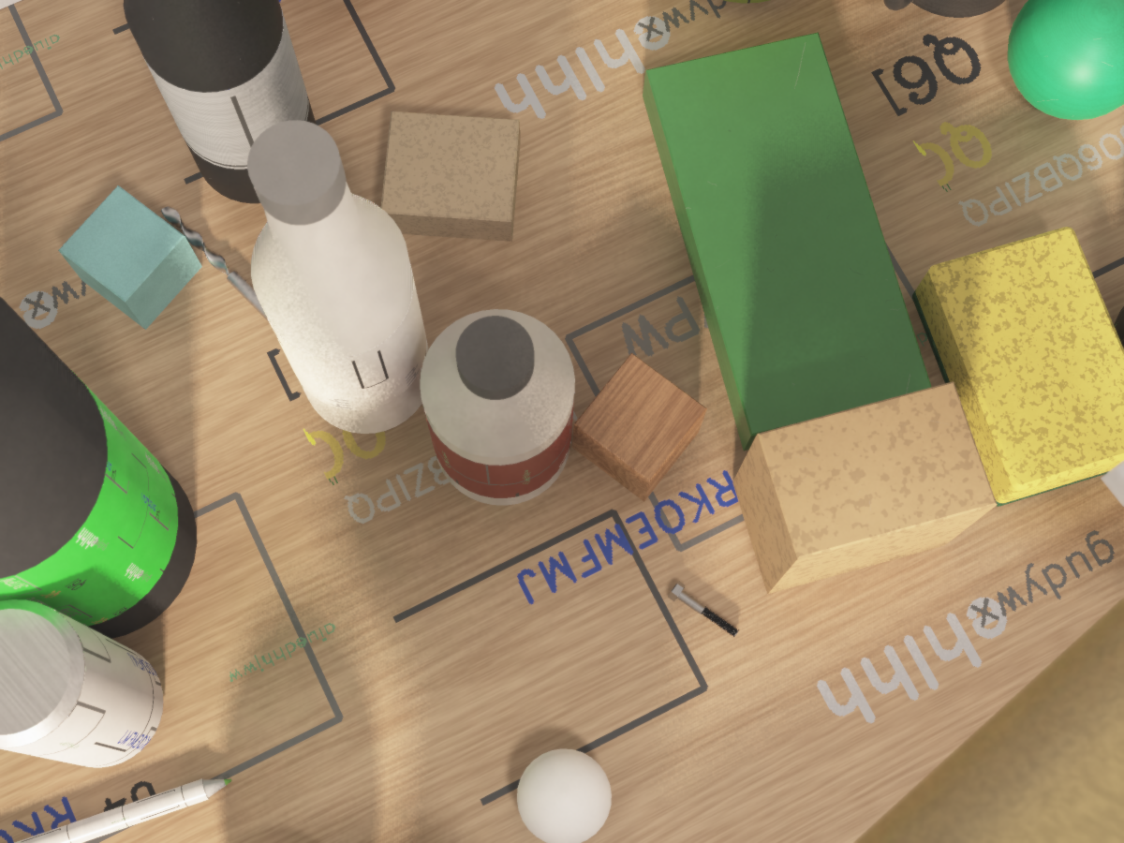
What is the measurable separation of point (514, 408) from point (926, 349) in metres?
0.23

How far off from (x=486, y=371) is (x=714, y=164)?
0.635 feet

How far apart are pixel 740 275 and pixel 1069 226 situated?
16.8 cm

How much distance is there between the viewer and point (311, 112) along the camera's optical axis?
0.75m

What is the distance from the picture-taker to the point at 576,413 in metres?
0.74

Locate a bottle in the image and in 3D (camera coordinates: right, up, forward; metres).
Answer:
(335, 283), at (-0.081, 0.050, 0.578)

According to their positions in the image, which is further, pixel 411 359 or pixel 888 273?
pixel 888 273

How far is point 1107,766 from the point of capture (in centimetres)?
26.7

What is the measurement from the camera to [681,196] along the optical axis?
2.433ft

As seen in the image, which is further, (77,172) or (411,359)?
(77,172)

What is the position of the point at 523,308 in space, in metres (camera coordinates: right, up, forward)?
(-0.018, 0.053, 0.754)

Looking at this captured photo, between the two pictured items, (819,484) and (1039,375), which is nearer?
(819,484)

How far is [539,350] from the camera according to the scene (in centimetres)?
63.6

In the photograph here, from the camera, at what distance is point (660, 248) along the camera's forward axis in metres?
0.76

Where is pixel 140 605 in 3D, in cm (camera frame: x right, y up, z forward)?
(-17.9, -7.8, 68.1)

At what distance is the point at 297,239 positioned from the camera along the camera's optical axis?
1.795 ft

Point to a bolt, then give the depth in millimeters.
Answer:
(700,608), 711 millimeters

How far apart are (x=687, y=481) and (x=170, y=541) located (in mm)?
230

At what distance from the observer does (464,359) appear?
24.08 inches
